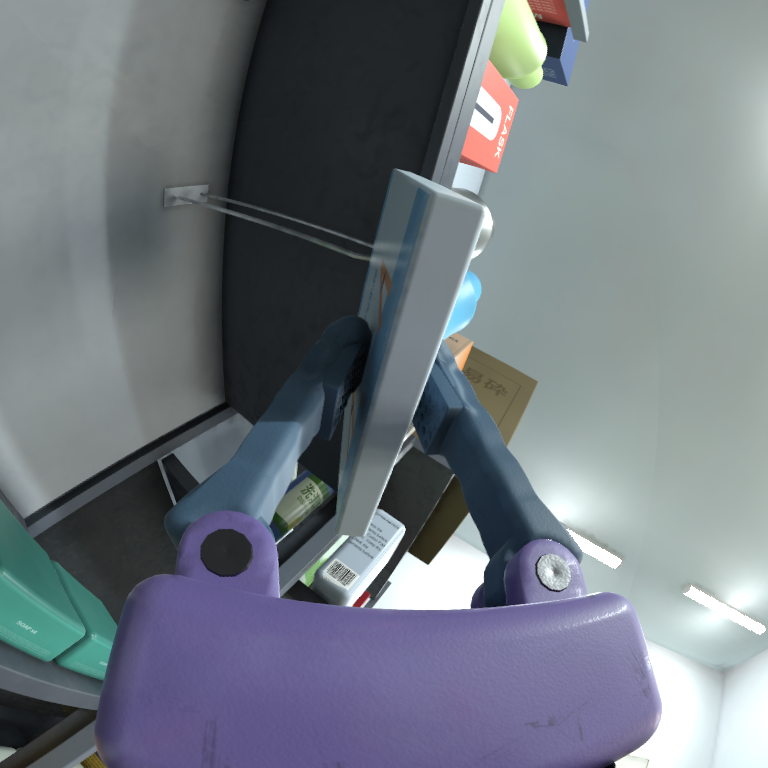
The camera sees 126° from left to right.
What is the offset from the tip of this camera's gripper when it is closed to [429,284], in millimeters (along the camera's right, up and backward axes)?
(10, 12, 59)

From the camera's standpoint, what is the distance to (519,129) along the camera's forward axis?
3.995ft

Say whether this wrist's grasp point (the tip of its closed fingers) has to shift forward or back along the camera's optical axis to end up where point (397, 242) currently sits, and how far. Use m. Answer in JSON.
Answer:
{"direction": "back", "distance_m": 0.035}

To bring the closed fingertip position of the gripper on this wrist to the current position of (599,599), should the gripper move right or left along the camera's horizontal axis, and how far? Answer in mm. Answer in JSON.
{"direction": "right", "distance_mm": 38}

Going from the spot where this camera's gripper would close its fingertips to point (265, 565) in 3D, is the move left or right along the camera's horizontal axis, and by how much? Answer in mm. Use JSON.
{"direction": "left", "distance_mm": 20}

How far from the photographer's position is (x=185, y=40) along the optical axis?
21.1 centimetres

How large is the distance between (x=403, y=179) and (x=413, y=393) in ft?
0.272

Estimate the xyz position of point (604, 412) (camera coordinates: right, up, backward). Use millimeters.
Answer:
(1118, -144, -1531)

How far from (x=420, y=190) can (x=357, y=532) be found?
0.130 m

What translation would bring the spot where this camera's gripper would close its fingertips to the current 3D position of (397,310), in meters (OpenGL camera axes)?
(0.003, 0.006, 0.054)

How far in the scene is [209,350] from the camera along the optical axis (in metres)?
0.530

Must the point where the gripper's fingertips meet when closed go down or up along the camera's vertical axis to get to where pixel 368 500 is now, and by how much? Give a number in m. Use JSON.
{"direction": "down", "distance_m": 0.054}

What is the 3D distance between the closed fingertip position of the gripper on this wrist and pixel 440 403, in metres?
0.040

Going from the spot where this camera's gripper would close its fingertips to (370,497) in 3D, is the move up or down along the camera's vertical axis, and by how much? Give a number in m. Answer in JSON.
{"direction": "down", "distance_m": 0.053}

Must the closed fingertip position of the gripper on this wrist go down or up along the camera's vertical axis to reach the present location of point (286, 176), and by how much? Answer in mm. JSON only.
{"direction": "up", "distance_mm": 226}

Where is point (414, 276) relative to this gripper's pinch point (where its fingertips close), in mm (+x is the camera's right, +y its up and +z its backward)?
(7, 13, 60)

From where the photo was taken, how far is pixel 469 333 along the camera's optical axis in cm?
180.2

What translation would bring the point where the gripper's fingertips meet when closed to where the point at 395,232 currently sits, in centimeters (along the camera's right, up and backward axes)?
(0.4, 4.0, 2.5)

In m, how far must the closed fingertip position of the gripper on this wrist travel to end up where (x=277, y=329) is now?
0.349

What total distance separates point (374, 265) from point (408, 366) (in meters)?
0.105
